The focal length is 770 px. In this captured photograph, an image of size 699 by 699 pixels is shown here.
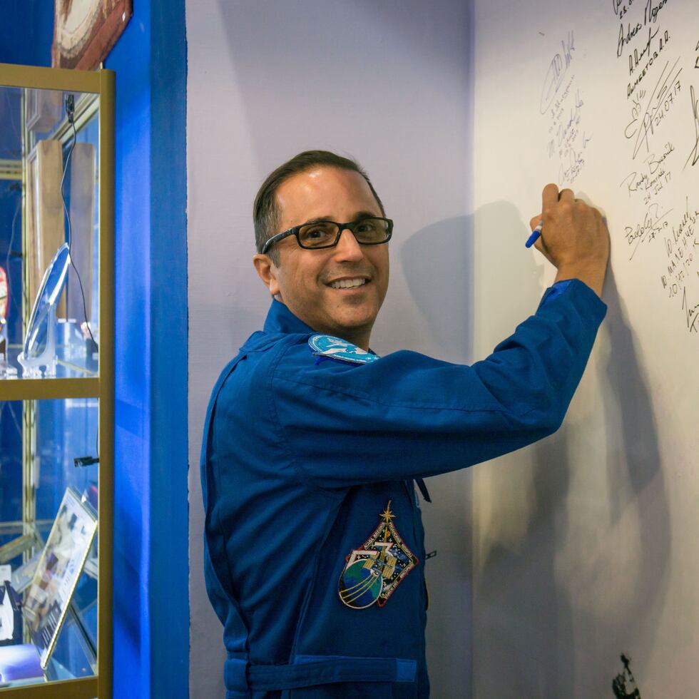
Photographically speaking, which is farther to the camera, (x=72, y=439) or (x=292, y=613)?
(x=72, y=439)

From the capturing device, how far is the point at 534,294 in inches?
57.7

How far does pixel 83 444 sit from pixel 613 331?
108 cm

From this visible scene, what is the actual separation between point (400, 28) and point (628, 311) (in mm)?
847

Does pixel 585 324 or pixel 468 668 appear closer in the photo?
pixel 585 324

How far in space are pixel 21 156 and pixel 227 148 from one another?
43cm

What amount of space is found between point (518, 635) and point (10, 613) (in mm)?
1084

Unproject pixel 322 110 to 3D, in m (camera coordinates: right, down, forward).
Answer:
(-0.06, -0.50, 1.61)

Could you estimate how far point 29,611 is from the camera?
5.46 feet

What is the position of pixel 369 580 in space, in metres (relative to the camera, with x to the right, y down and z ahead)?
(0.03, 0.35, 1.16)

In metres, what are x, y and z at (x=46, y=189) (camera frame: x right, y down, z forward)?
(-0.62, -0.33, 1.58)

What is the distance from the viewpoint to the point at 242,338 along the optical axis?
5.03 ft

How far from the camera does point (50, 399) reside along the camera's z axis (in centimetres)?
152

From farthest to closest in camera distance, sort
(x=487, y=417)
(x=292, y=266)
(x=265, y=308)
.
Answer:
1. (x=265, y=308)
2. (x=292, y=266)
3. (x=487, y=417)

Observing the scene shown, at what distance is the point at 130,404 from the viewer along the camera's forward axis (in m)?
1.74

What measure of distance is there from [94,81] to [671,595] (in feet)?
4.52

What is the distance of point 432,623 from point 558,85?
1146mm

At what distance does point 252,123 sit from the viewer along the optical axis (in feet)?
5.04

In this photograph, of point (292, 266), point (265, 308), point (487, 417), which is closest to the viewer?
point (487, 417)

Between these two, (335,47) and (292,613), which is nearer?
(292,613)

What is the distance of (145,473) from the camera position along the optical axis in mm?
1602

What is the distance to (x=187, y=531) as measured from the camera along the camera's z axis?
4.81 ft

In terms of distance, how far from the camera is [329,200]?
1.27 metres
